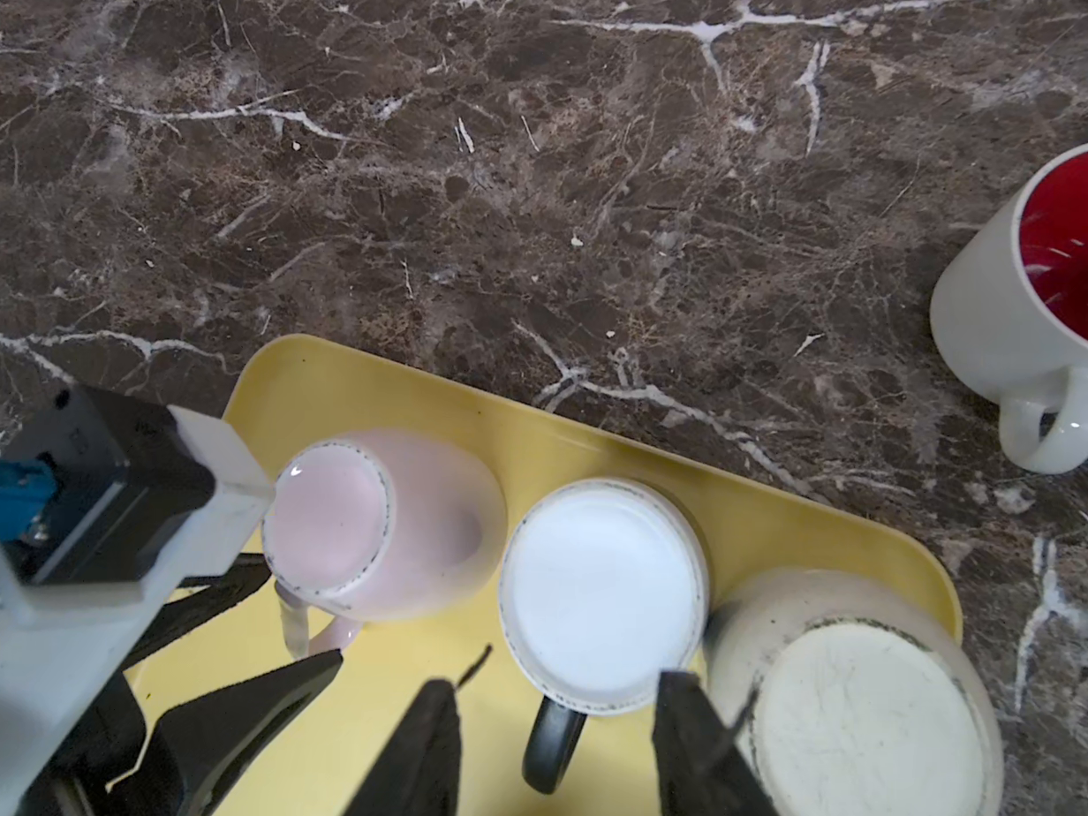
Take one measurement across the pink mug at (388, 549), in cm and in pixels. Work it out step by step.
Real size ~ 7.3 cm
Endpoints: (361, 432), (405, 618)
Size in the image = sqrt((405 - 361)**2 + (618 - 432)**2) = 191 px
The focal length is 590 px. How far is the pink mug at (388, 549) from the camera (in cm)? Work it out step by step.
Depth = focal length * real size / size in the image = 590 * 7.3 / 191 = 22.5 cm
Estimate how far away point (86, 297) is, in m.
0.397
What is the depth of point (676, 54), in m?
0.365
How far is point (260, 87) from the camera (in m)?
0.418
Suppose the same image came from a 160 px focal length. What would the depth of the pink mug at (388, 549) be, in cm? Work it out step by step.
Depth = focal length * real size / size in the image = 160 * 7.3 / 191 = 6.1 cm
